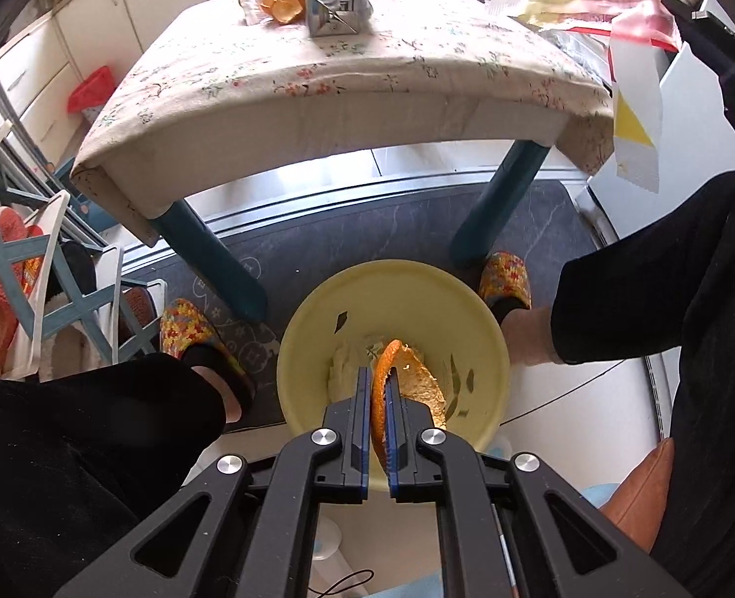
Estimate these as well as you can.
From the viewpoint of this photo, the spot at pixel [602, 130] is 8.8 inches away.
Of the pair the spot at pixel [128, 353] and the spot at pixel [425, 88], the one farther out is the spot at pixel [128, 353].
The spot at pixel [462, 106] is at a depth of 8.3 inches.
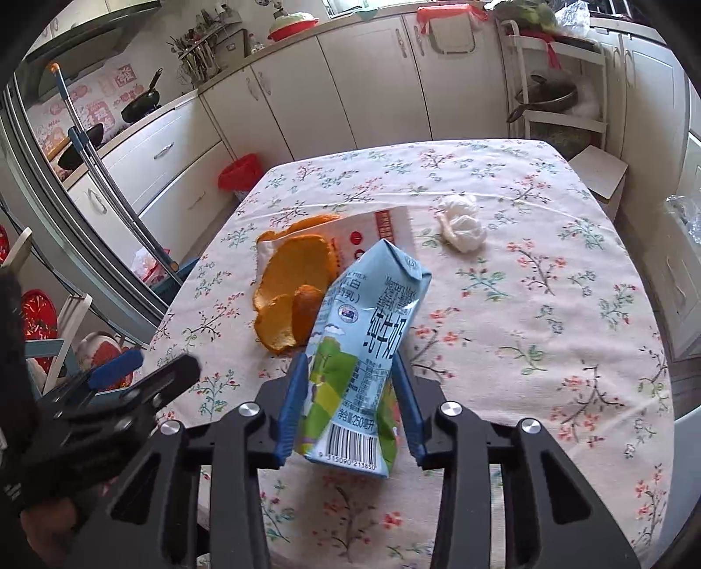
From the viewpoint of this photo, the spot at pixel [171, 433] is 2.4 inches away.
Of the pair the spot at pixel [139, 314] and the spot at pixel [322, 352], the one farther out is the spot at pixel [139, 314].
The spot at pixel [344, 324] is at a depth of 5.1 inches.
